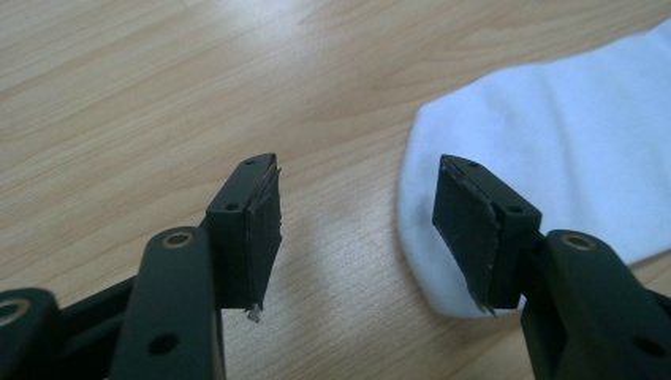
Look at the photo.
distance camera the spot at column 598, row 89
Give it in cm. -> 12.9 centimeters
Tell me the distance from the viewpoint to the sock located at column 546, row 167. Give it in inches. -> 4.7 inches
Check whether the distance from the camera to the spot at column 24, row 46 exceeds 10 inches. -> no
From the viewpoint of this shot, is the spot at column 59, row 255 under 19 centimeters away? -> yes
